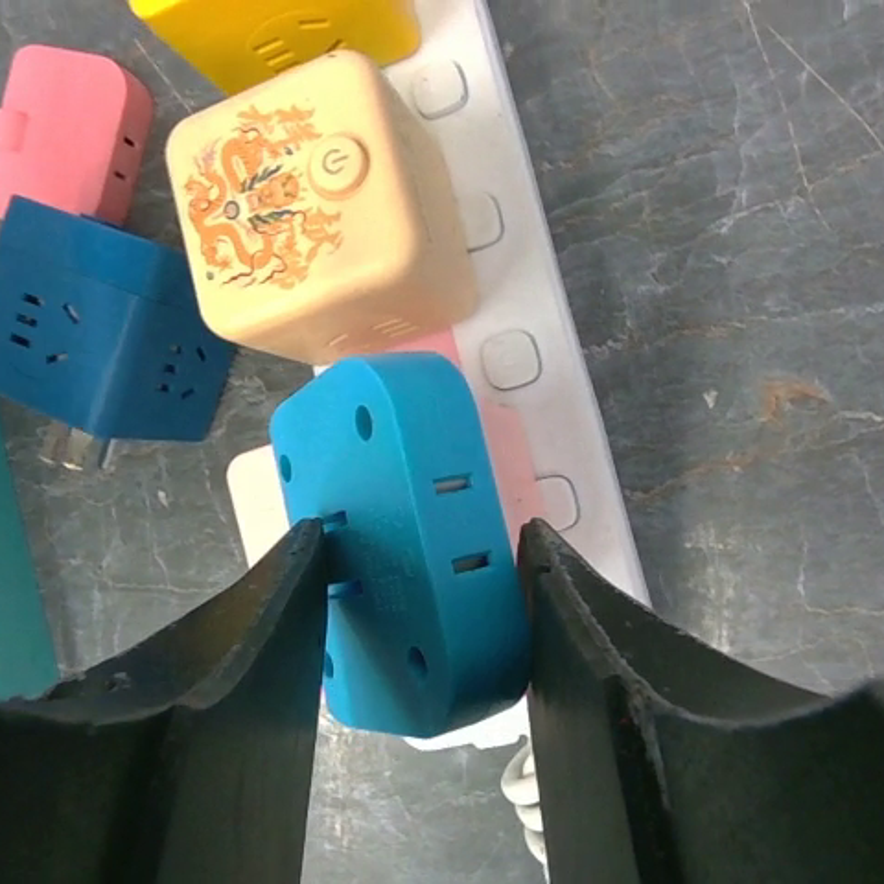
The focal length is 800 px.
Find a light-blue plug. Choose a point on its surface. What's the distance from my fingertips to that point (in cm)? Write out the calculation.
Where the fingertips would meet: at (424, 534), depth ≈ 15.0 cm
Light-blue plug: at (383, 442), depth ≈ 12.7 cm
Forward = object depth − fingertip depth = 12.7 − 15.0 = -2.3 cm
Right of the fingertips ≈ -0.6 cm
Down from the fingertips ≈ -1.7 cm
Total distance = √(forward² + right² + down²) = √((-2.3)² + (-0.6)² + (-1.7)²) = 2.9 cm
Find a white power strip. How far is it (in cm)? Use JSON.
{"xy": [540, 277], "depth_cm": 21.4}
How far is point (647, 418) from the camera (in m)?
0.24
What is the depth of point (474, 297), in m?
0.21
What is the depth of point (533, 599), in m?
0.12
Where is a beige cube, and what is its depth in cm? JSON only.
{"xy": [319, 201], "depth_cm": 17.7}
